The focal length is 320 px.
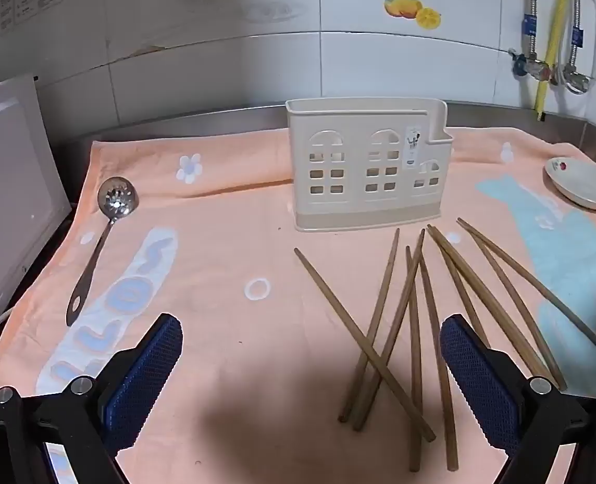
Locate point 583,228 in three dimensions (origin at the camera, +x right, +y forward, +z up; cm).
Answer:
(43.4, 34.4, 1.4)

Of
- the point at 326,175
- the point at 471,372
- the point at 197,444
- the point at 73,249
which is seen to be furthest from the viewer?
the point at 73,249

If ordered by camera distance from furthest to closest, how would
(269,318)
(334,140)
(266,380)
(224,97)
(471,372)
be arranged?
(224,97), (334,140), (269,318), (266,380), (471,372)

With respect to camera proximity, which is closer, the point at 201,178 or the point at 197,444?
the point at 197,444

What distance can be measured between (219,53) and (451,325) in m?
0.45

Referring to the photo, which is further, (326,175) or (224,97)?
(224,97)

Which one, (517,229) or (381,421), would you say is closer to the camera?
(381,421)

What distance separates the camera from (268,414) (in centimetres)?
20.2

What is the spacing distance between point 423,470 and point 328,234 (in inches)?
10.52

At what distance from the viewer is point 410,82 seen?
45.0 centimetres

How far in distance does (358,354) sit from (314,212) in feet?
0.58

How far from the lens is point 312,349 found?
0.807 feet

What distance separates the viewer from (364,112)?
0.954 feet

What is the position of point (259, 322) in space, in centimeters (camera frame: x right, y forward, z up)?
(-3.4, 27.1, -7.0)

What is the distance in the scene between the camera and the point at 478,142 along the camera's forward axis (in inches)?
18.97

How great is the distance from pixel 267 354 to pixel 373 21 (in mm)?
460

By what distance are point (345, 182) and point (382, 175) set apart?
0.04 meters

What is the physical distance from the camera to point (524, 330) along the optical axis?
234 mm

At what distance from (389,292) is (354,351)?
0.07 meters

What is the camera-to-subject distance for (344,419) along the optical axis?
196mm

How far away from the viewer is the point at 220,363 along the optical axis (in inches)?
9.34

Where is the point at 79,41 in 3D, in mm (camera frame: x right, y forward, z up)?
(-344, 338, 303)

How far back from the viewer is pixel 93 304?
0.949 ft
